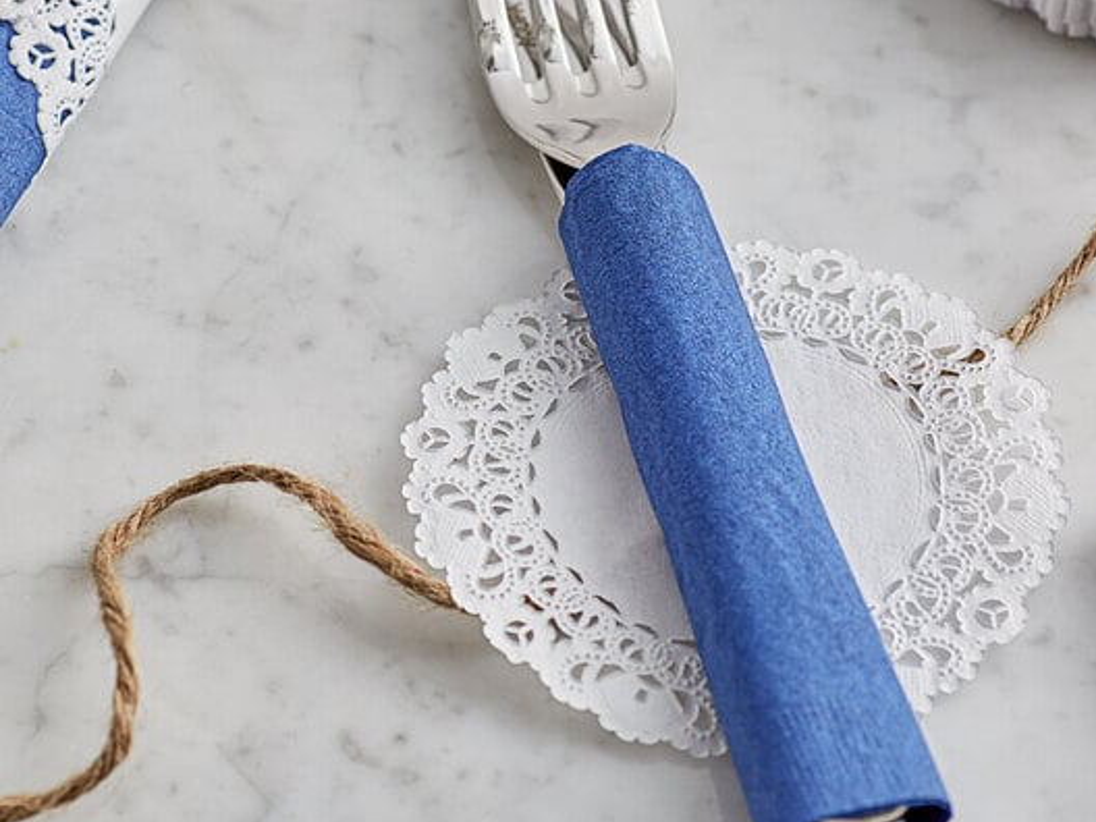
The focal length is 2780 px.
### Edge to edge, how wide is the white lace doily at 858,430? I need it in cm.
That'd be about 9.8cm.

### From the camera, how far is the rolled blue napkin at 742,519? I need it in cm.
Maybe 39.2cm.

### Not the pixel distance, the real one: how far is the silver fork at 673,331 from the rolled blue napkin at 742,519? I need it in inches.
1.4in

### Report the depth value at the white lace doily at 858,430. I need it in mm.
The depth is 430mm.

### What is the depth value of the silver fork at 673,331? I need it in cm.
Looks like 41.5cm.

